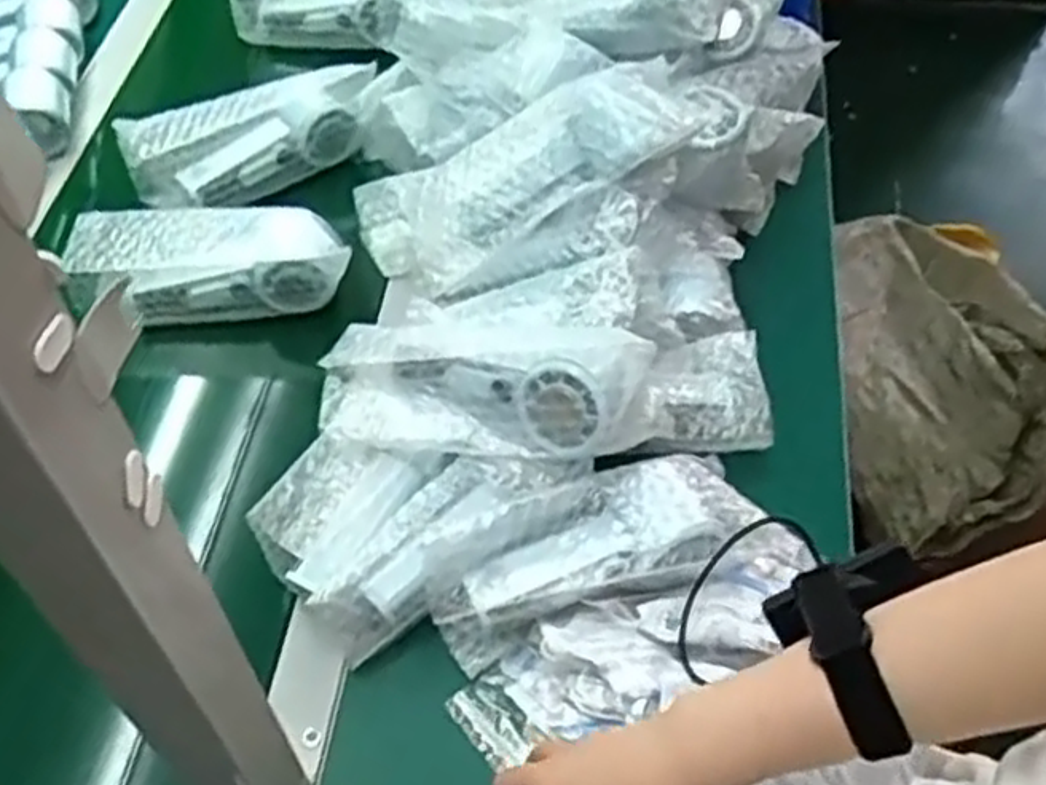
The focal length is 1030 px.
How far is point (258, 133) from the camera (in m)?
0.831
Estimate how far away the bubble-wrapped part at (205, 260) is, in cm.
78.1
